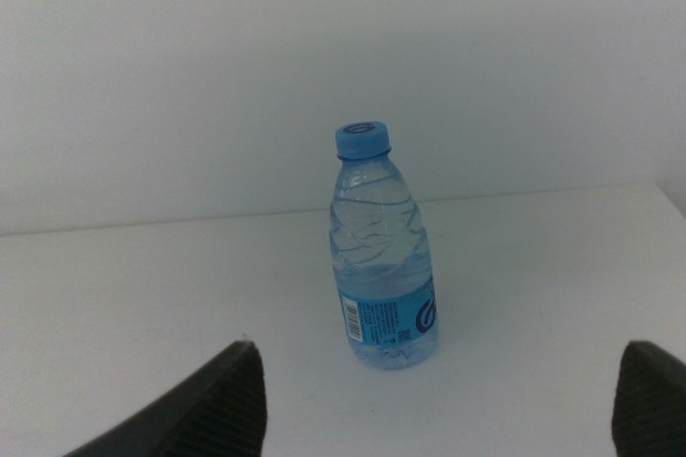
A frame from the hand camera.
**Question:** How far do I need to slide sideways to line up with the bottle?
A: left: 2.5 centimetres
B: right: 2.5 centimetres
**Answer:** A: left: 2.5 centimetres

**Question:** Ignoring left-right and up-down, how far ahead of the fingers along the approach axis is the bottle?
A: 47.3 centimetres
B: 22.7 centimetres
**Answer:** B: 22.7 centimetres

